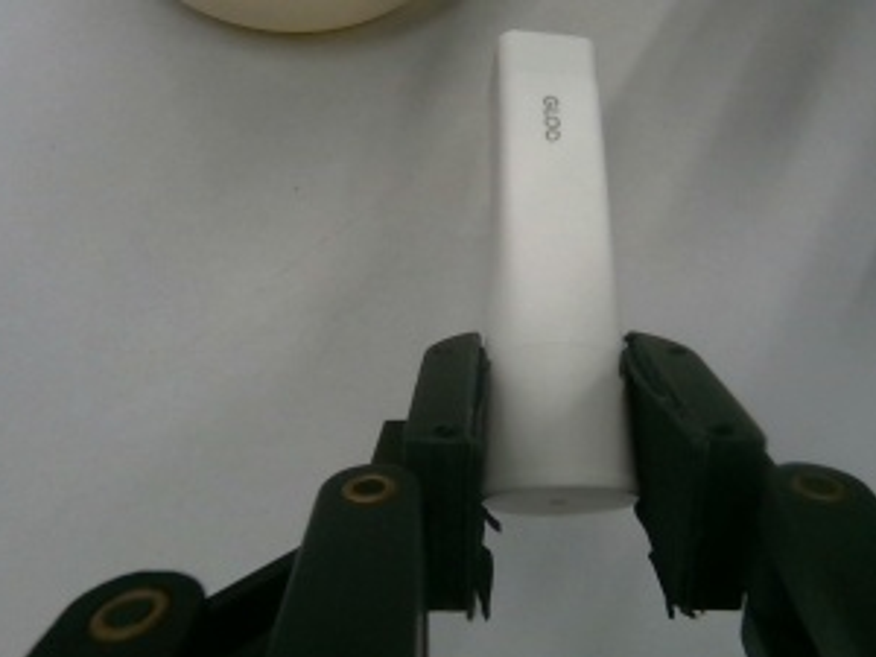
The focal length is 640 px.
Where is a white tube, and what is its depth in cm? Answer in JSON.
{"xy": [559, 445], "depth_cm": 8.3}
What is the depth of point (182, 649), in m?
0.053
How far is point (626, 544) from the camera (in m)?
0.148
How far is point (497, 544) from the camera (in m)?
0.145
